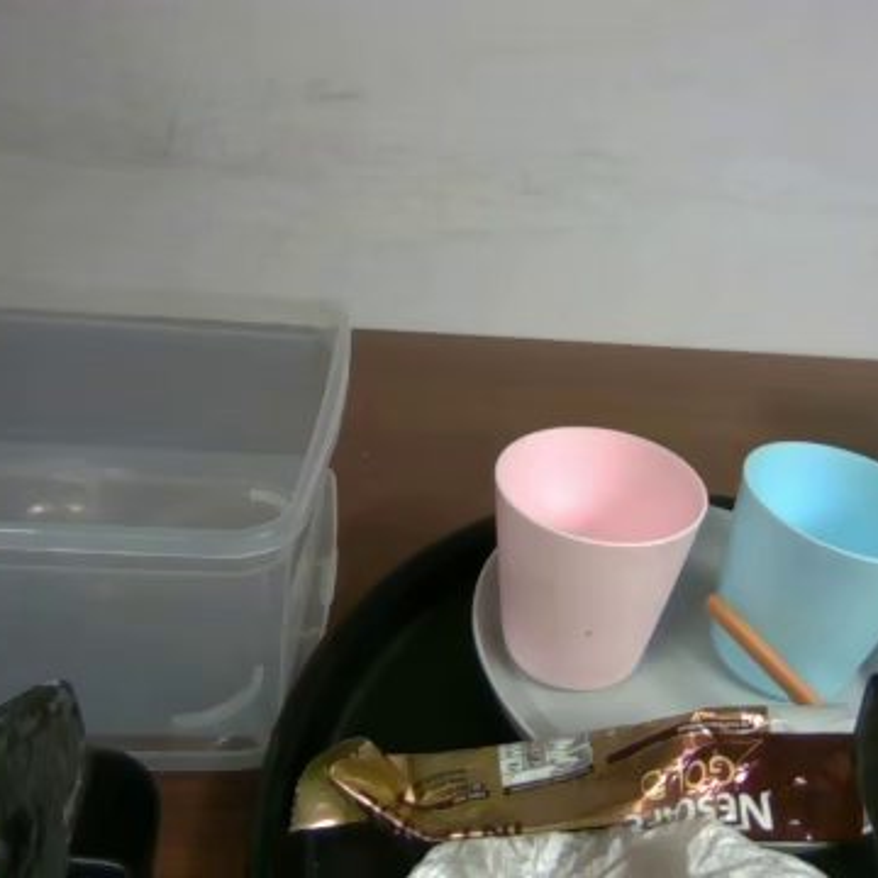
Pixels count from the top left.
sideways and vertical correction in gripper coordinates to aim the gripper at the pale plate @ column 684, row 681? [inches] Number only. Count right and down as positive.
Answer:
[3.4, 6.4]
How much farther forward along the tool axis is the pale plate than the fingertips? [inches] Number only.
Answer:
7.1
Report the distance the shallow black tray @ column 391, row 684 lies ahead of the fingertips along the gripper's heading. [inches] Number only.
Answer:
6.6
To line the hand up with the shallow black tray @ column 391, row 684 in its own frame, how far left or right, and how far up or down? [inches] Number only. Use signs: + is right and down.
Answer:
[-1.3, 5.9]
